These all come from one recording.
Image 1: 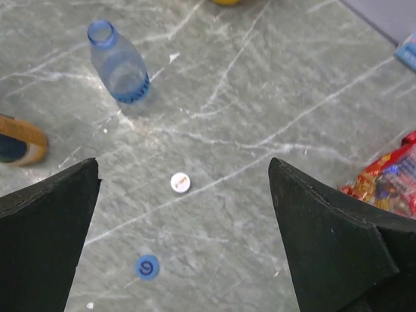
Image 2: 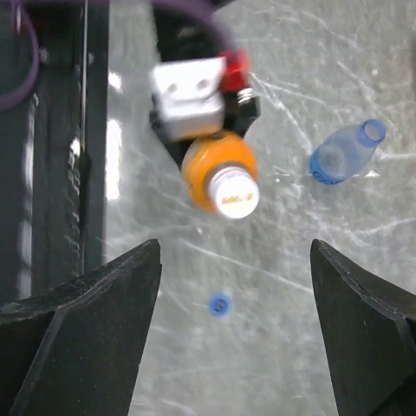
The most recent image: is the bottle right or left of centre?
Right.

